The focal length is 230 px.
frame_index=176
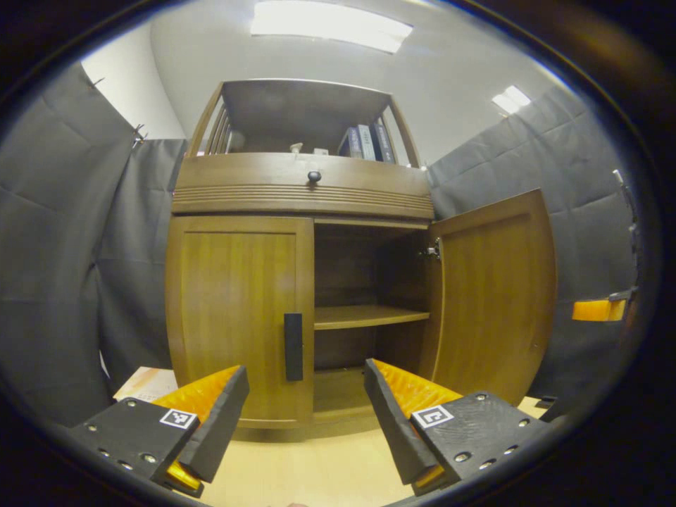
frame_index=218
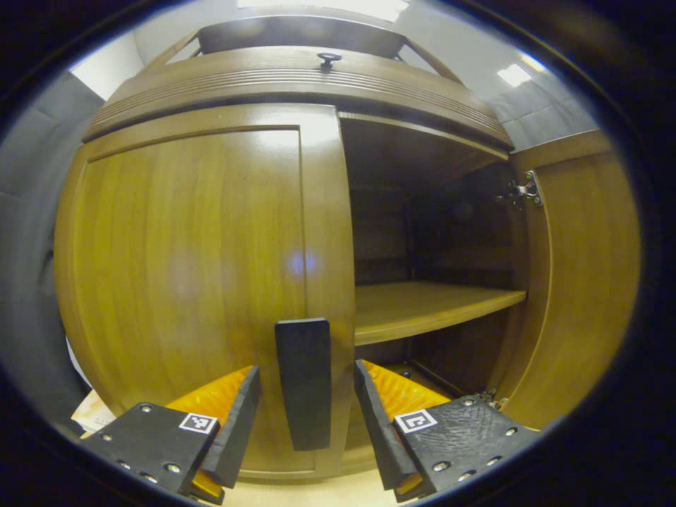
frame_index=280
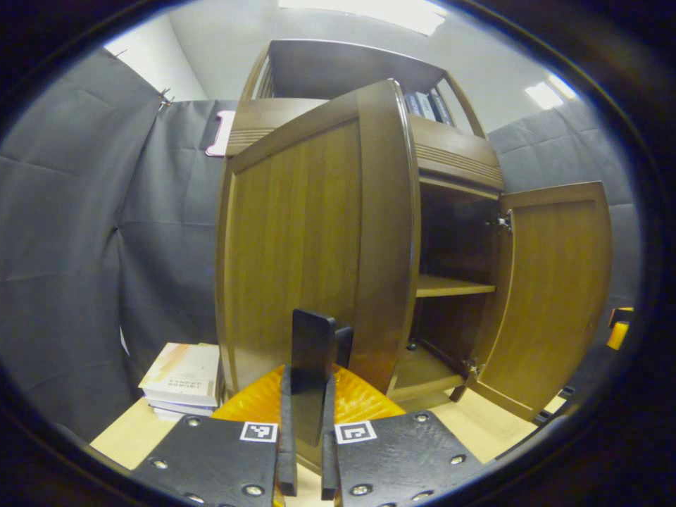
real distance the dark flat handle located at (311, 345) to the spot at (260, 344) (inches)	6.4
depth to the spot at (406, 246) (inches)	5.0
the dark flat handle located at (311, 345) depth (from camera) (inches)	4.4
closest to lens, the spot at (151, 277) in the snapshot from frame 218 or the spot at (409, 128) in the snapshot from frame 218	spot at (151, 277) in the snapshot from frame 218
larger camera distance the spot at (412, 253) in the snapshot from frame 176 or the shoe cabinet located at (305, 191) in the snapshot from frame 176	spot at (412, 253) in the snapshot from frame 176
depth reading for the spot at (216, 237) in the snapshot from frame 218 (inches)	4.9
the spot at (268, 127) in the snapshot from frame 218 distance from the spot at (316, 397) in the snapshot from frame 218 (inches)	8.8
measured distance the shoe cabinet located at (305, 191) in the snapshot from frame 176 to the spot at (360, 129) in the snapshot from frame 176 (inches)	16.9
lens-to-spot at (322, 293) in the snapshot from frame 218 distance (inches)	5.5
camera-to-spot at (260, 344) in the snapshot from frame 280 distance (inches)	9.3
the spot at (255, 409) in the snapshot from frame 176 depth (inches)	13.5
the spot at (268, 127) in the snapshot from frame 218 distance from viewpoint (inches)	5.6
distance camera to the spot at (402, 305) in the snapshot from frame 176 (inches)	24.4
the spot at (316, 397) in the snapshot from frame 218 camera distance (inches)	4.8
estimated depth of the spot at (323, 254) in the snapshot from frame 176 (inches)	29.6
